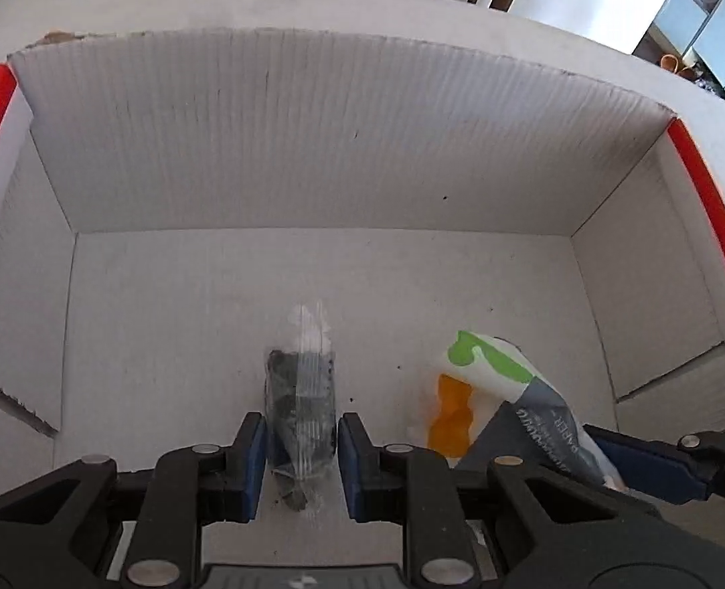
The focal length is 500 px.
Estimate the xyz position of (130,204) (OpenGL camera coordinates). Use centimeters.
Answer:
(-10.0, 4.0, -19.9)

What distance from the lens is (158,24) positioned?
29.8 cm

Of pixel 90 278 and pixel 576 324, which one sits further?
pixel 576 324

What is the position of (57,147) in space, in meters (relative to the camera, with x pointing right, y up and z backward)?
(-0.114, 0.057, -0.159)

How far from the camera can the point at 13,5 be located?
11.36 inches

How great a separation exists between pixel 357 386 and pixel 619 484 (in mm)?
116

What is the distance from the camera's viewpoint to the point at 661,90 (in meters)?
0.423

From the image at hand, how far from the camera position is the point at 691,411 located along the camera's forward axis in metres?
0.184

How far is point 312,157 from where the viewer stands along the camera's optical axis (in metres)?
0.197

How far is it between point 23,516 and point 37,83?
14.0cm

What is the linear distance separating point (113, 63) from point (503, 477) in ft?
0.531

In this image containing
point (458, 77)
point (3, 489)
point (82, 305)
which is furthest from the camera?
point (82, 305)

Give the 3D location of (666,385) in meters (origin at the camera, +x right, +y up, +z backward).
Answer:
(0.144, -0.041, -0.201)

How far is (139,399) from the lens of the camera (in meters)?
0.188

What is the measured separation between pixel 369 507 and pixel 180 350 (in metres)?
0.133

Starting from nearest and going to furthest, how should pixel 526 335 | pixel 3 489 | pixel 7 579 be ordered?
pixel 7 579 < pixel 3 489 < pixel 526 335

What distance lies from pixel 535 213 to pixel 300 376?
162 mm

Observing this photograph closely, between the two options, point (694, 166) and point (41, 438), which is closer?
point (41, 438)

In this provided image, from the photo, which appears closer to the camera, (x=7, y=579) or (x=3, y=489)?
(x=7, y=579)

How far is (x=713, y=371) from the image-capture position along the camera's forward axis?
173mm

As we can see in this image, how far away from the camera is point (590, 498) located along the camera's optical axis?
78 millimetres

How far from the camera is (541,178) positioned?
0.226 metres

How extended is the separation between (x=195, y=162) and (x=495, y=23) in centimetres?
33.0
